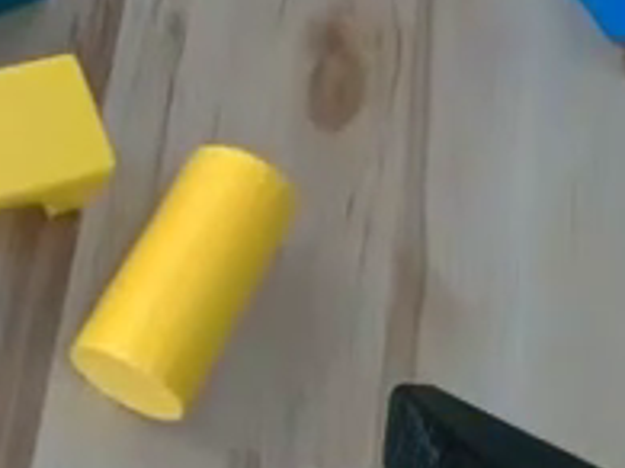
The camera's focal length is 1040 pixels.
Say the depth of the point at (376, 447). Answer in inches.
About 10.7 in.
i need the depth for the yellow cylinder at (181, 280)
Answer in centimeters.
About 23.0 cm.
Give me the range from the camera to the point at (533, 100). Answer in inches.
About 13.0 in.
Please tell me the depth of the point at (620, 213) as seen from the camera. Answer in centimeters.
About 33.4 cm.
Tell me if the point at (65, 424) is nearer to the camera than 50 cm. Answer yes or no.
Yes.
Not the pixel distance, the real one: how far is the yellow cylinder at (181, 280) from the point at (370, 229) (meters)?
About 0.075 m.
